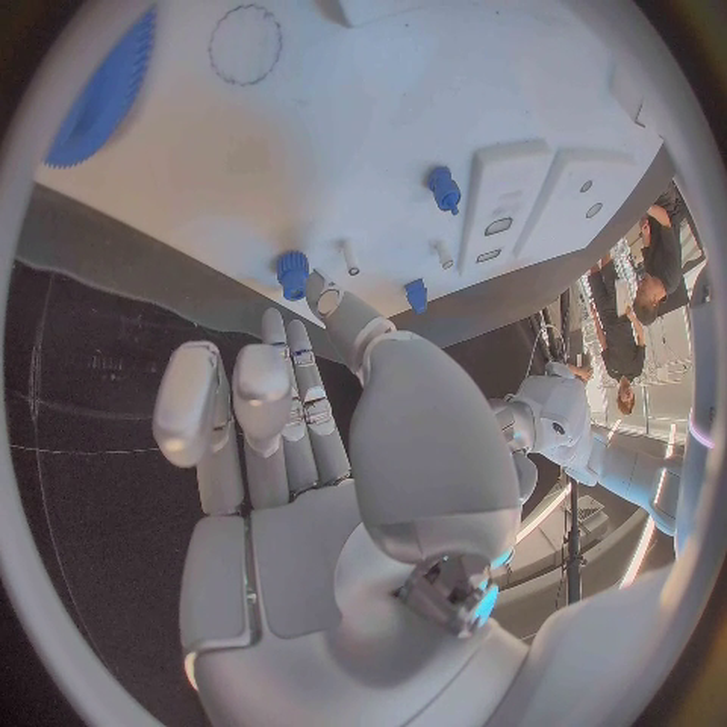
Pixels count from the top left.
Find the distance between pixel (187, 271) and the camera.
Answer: 10.1 centimeters
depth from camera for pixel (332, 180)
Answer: 8.6 centimeters
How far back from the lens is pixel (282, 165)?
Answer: 7.1 centimeters
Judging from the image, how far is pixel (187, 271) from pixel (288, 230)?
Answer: 7.3 centimeters
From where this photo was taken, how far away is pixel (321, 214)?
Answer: 10.3 centimeters
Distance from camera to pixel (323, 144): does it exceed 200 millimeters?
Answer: no
